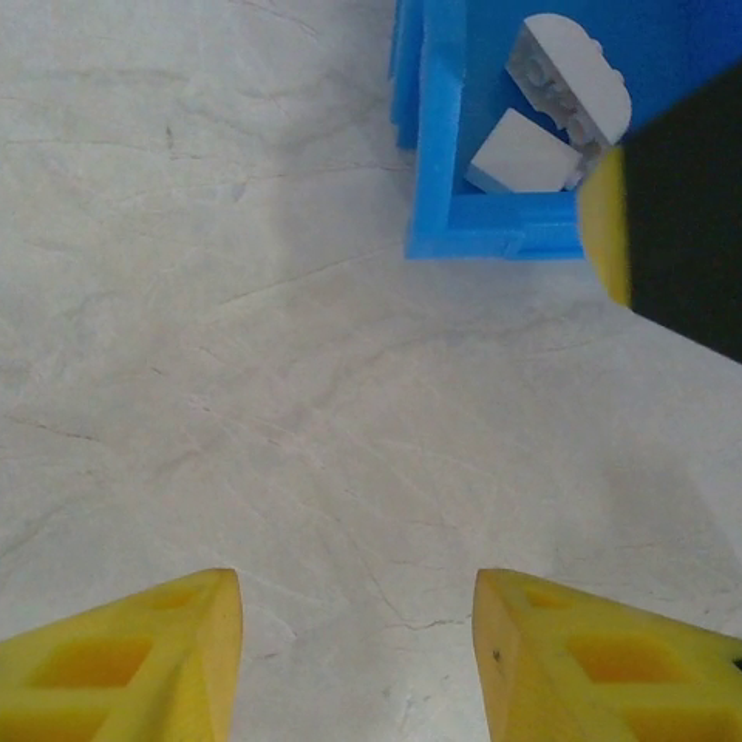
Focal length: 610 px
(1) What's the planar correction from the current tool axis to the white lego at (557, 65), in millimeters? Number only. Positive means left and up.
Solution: [-84, 77]
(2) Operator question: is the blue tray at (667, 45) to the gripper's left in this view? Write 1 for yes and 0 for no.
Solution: 0
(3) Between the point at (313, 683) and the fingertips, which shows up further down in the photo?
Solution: the point at (313, 683)
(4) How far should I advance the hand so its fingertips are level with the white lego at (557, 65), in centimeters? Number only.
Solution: 20.8
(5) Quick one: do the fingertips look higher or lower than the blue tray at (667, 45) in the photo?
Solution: lower
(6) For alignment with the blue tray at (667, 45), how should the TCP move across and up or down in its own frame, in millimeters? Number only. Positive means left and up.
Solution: [-148, 87]
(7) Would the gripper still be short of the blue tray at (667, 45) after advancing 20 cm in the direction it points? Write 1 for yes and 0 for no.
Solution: 1
